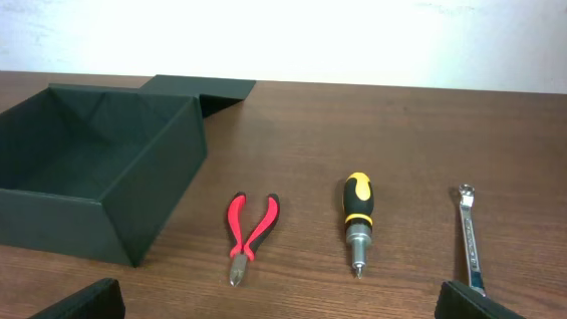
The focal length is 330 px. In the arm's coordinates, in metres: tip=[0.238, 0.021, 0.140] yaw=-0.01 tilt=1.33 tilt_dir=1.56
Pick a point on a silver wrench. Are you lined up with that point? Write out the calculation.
Silver wrench: pixel (471, 239)
Going straight down, the gripper lands: below the picture
Offset right in the picture ~ 0.178 m
Offset up in the picture ~ 0.151 m
Picture right, in the arm's axes = (cos(yaw), sin(yaw)) = (cos(-0.01), sin(-0.01)) = (1.000, -0.010)
Picture up, in the arm's axes = (-sin(yaw), cos(yaw)) = (0.010, 1.000)
Move = offset right * picture right + offset up * picture up = 0.178 * (1.000, -0.010) + 0.151 * (0.010, 1.000) = (0.180, 0.149) m
Goal = tip + move = (0.238, 0.021) + (0.180, 0.149) = (0.418, 0.170) m
Length of the move = sqrt(0.180**2 + 0.149**2) = 0.234 m
Lined up (within 0.02 m)? 0.234 >= 0.02, so no
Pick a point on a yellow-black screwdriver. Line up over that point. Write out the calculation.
Yellow-black screwdriver: pixel (356, 219)
Going straight down, the gripper lands: below the picture
Offset right in the picture ~ 0.068 m
Offset up in the picture ~ 0.159 m
Picture right, in the arm's axes = (cos(yaw), sin(yaw)) = (cos(-0.01), sin(-0.01)) = (1.000, -0.010)
Picture up, in the arm's axes = (-sin(yaw), cos(yaw)) = (0.010, 1.000)
Move = offset right * picture right + offset up * picture up = 0.068 * (1.000, -0.010) + 0.159 * (0.010, 1.000) = (0.070, 0.158) m
Goal = tip + move = (0.238, 0.021) + (0.070, 0.158) = (0.308, 0.179) m
Length of the move = sqrt(0.070**2 + 0.158**2) = 0.173 m
Lined up before the move (within 0.02 m)? 0.173 >= 0.02, so no
